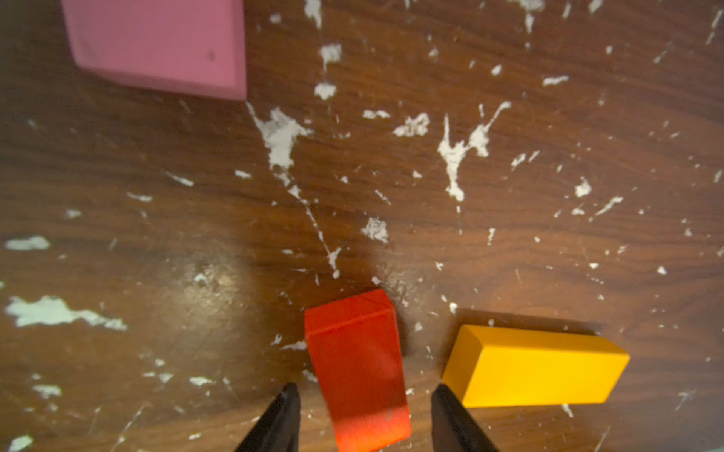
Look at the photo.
The scene depth at the longer orange block seen at (537,368) is 111 mm.
Side to side, the width of the longer orange block seen at (537,368) is about 32 mm.
By my estimate, the pink block seen at (157,42) is 49 mm from the camera.
